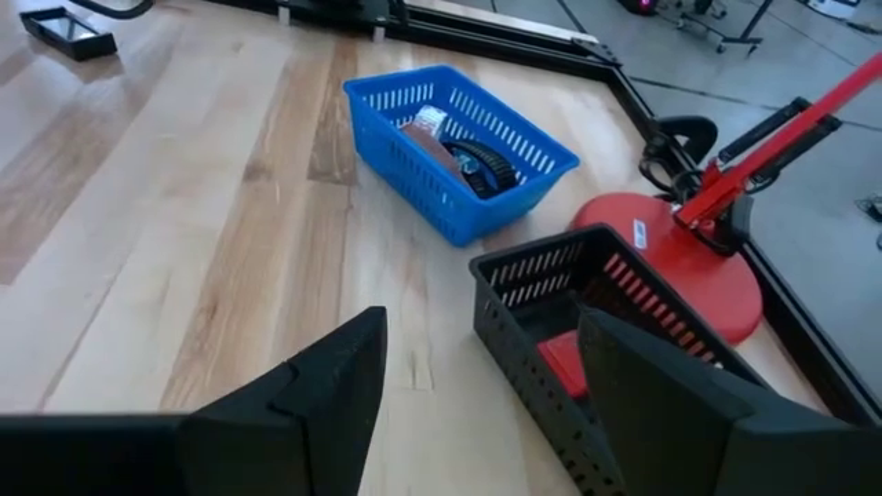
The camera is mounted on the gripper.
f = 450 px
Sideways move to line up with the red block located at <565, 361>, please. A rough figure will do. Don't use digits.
right by two inches
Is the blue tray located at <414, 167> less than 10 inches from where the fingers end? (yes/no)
yes
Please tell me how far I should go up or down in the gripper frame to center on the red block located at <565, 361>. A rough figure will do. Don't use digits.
down by four inches
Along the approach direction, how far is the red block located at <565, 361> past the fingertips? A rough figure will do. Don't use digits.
five inches
